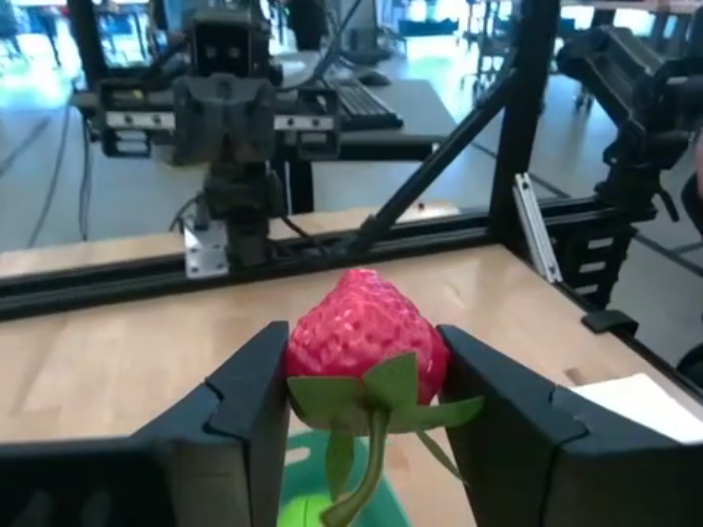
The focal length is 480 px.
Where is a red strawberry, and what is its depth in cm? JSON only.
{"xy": [365, 327], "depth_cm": 8.5}
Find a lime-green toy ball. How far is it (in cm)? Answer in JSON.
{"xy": [314, 499], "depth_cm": 31.1}
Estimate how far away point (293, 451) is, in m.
0.350
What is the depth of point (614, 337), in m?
0.505
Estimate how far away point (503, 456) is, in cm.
7.3
